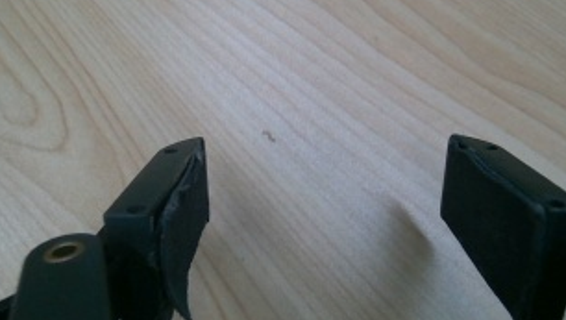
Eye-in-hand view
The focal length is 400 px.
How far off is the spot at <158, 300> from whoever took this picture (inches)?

about 2.7 in

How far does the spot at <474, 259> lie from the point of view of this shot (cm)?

about 8.5 cm

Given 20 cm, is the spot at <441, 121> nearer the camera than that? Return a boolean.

true

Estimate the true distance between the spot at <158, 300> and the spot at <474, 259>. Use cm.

about 6.3 cm

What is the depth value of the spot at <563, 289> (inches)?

about 2.7 in

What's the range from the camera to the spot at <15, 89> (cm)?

about 13.0 cm

